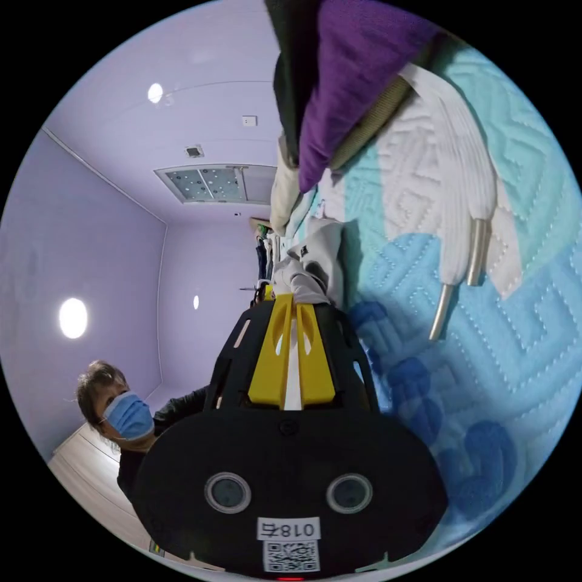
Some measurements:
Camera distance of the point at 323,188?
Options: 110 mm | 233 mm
233 mm
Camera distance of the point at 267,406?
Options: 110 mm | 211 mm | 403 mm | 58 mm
58 mm
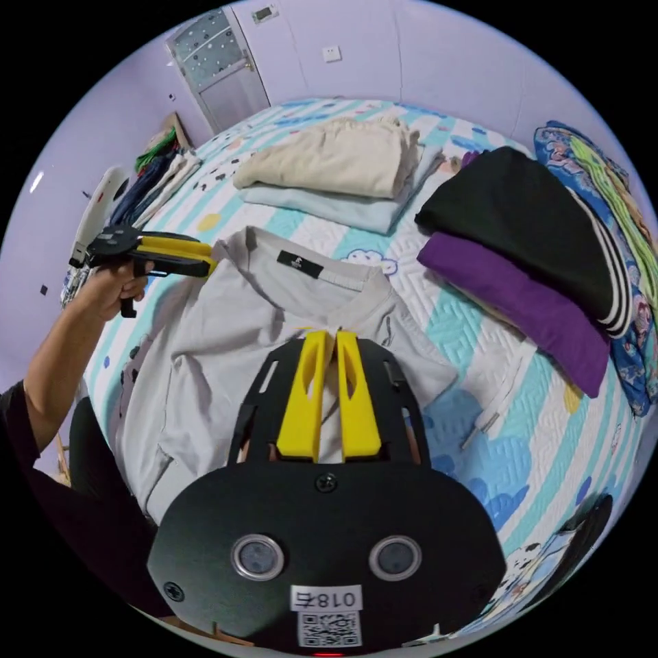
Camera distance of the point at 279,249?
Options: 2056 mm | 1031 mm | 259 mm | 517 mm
259 mm
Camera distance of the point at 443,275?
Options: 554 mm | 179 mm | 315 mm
179 mm
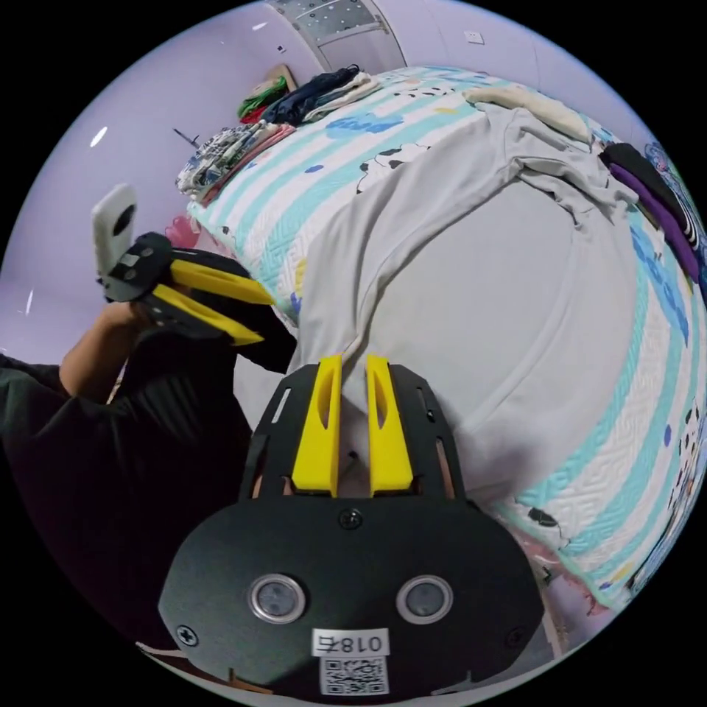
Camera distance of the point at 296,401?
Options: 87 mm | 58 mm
87 mm
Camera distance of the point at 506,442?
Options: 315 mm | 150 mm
150 mm
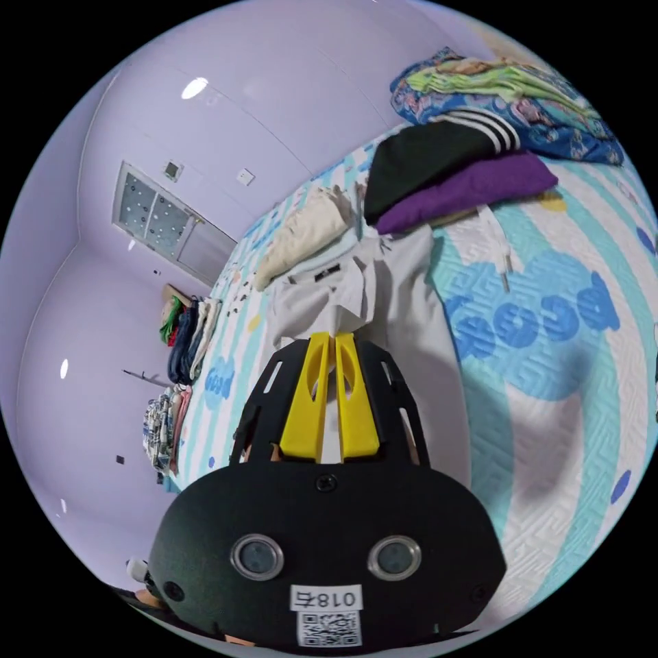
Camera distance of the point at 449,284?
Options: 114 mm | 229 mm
229 mm
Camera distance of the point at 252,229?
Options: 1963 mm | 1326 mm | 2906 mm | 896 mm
1326 mm
